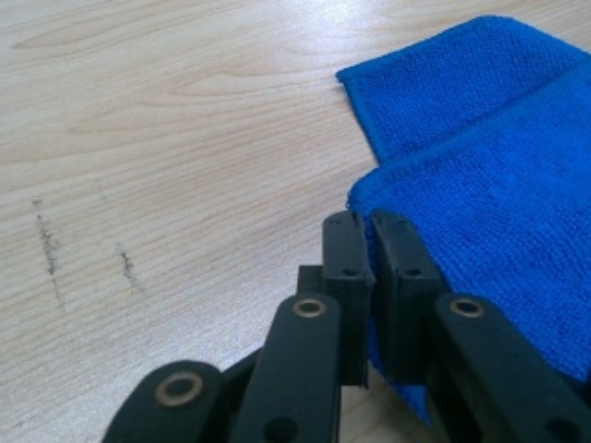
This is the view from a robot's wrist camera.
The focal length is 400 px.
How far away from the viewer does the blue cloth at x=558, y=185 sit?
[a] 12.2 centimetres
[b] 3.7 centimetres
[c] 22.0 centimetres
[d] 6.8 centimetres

a

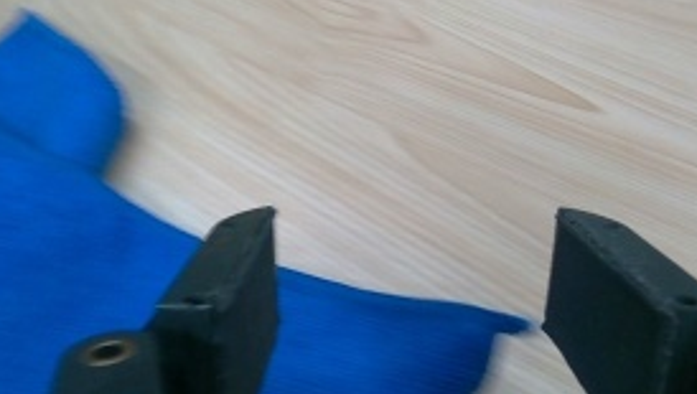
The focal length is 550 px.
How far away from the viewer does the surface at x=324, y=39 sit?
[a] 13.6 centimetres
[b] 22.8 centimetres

b

